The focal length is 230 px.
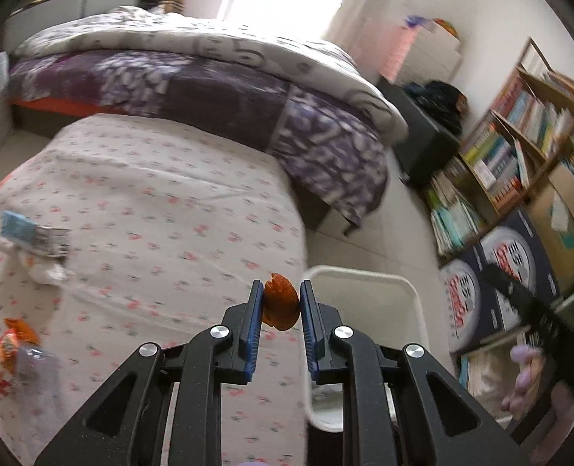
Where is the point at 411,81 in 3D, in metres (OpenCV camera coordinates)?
(1.016, -1.223, 1.403)

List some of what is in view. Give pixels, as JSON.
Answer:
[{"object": "light blue wrapper", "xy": [30, 233]}, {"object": "white wad", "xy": [45, 269]}]

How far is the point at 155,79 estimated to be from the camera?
1.226 feet

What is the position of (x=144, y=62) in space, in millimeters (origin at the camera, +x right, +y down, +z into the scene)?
(-359, -432, 385)

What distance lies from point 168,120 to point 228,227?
307 millimetres

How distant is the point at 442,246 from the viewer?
2.721ft

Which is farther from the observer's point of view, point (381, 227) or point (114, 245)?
point (381, 227)

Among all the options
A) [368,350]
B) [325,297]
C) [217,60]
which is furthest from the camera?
[217,60]

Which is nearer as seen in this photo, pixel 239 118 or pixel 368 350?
pixel 368 350

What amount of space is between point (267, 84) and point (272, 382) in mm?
542

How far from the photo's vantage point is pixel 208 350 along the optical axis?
6.4 cm

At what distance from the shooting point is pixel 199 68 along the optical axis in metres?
0.412

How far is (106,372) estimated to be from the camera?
0.149 metres

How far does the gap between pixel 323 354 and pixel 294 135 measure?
1.445 feet

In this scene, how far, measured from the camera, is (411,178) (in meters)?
1.135

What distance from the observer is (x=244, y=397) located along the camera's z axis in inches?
7.50

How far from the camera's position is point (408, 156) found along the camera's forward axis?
113.6cm

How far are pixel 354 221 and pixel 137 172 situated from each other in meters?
0.438
